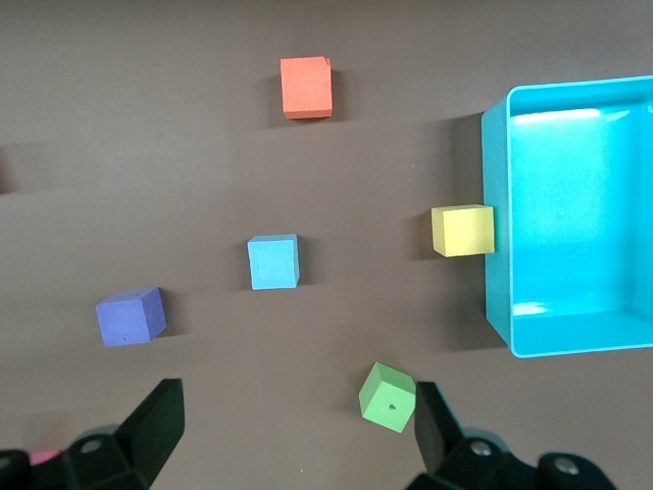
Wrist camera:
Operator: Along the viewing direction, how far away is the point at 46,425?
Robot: The camera is 0.606 m from the point at 46,425.
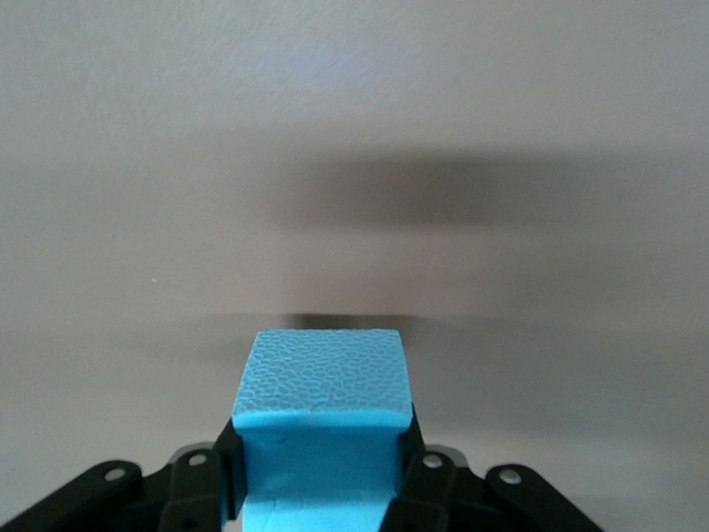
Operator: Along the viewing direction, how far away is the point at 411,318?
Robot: The camera is 0.209 m from the point at 411,318.
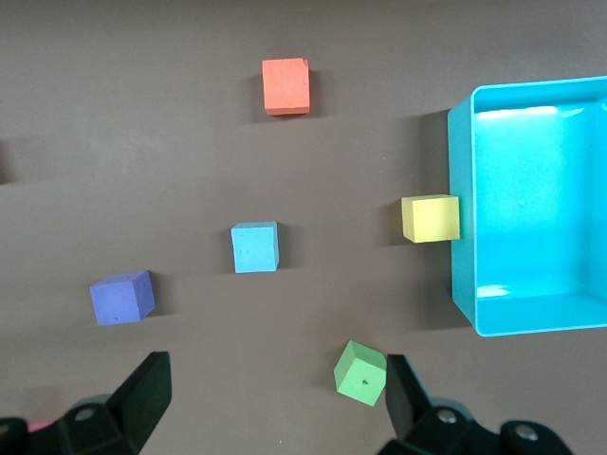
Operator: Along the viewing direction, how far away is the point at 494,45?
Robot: The camera is 0.527 m from the point at 494,45.
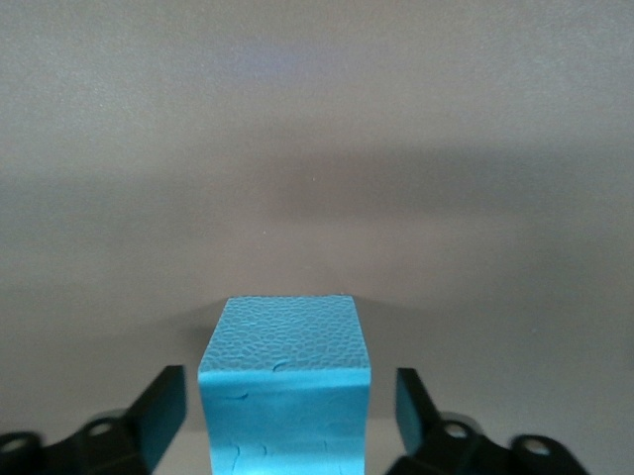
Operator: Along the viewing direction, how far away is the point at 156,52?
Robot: The camera is 0.149 m from the point at 156,52.
